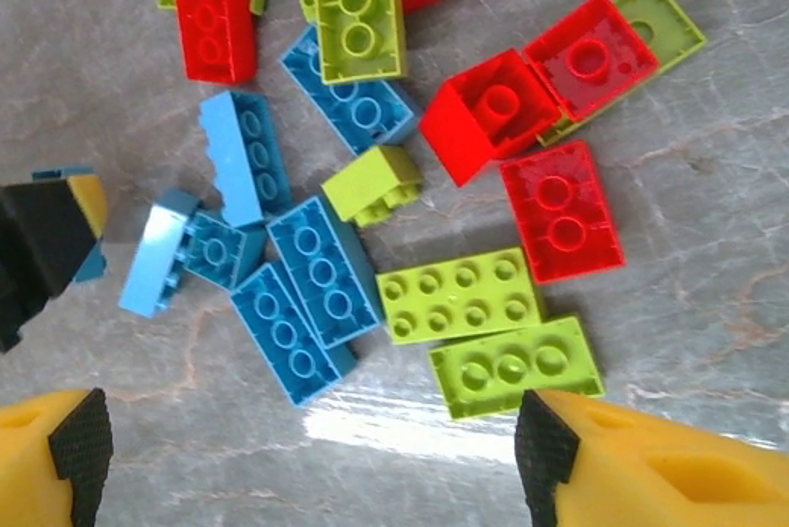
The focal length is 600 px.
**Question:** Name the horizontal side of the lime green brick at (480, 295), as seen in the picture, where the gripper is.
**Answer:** left

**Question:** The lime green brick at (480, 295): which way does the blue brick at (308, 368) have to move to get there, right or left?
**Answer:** right

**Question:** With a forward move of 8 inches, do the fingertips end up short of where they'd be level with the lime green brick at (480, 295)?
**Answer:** No

